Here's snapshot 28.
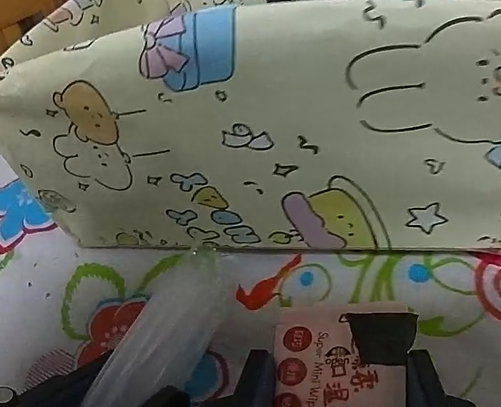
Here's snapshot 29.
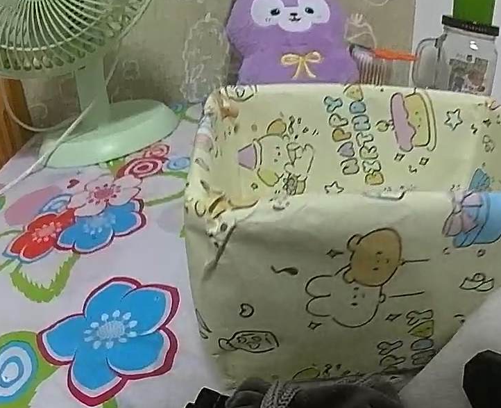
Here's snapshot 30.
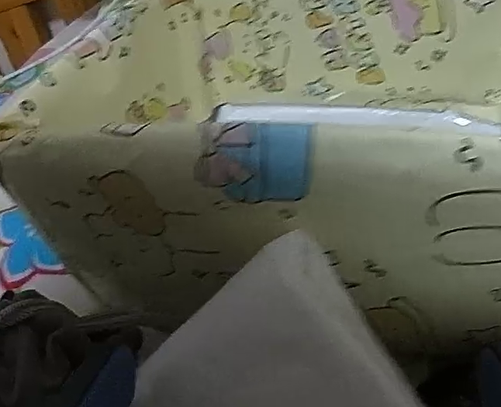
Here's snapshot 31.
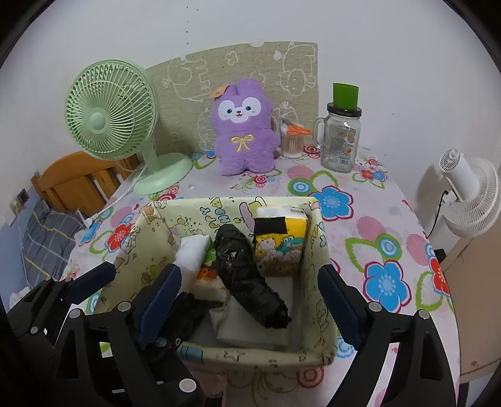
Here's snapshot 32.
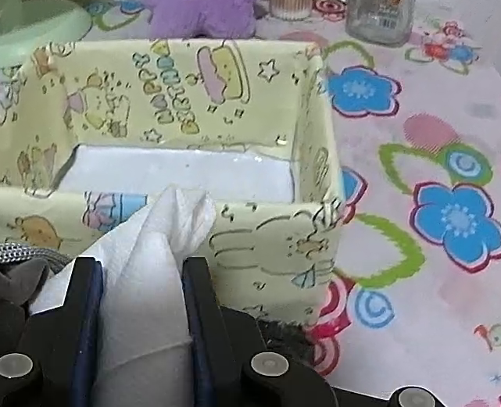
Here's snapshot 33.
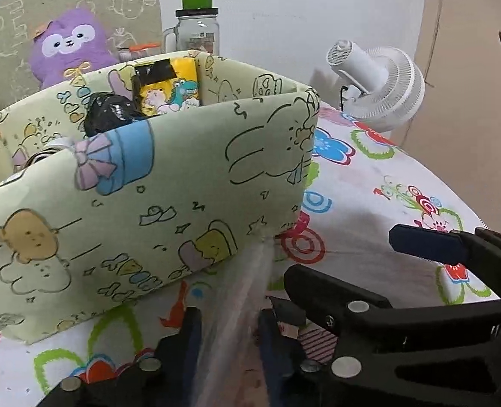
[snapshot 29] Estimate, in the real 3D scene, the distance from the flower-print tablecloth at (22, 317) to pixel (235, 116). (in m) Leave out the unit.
0.183
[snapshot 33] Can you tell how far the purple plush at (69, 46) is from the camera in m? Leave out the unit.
0.283
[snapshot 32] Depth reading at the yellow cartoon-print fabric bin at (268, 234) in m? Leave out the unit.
0.201
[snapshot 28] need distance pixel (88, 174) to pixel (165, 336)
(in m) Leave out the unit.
0.063
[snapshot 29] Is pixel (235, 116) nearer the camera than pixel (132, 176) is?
yes
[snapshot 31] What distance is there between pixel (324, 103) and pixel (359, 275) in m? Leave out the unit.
0.405
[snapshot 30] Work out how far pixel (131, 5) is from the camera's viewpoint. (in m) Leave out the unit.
0.209
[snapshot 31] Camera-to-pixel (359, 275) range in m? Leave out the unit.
0.213
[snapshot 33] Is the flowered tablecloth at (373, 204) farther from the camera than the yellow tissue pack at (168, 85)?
yes
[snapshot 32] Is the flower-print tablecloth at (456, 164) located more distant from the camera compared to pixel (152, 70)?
yes
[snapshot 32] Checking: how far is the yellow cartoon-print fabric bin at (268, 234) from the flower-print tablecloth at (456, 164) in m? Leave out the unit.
0.234
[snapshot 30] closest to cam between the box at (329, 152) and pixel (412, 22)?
box at (329, 152)
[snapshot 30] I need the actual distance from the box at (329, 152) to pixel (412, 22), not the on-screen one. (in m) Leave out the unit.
0.148
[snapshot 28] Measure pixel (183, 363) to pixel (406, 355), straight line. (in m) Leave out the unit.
0.069
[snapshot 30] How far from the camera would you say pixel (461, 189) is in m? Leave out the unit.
0.096
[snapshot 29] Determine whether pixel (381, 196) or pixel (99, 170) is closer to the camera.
pixel (381, 196)
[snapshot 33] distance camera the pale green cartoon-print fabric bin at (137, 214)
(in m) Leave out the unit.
0.092
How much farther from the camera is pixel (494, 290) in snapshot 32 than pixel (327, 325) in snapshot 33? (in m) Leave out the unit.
0.200
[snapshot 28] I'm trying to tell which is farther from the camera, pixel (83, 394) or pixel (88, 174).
pixel (88, 174)
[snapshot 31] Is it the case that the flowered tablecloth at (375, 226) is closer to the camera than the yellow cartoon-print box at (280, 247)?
no
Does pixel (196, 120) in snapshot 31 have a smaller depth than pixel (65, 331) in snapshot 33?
no
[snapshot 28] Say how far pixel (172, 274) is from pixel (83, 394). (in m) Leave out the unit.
0.054
